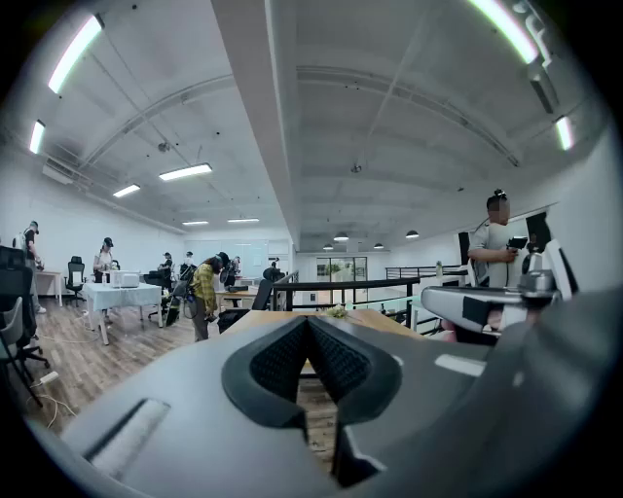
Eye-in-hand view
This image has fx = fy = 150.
Of the pair the spot at (198, 160) and the spot at (289, 268), the one farther out is the spot at (289, 268).
Measured point to point, the spot at (289, 268) and the spot at (307, 247) are 5.1 feet apart.
The scene depth at the spot at (386, 263) is 24.7 feet.
Measured from the camera, the spot at (392, 220) is 23.1 feet away.
The camera is separated from the spot at (307, 247) by 24.3 feet.
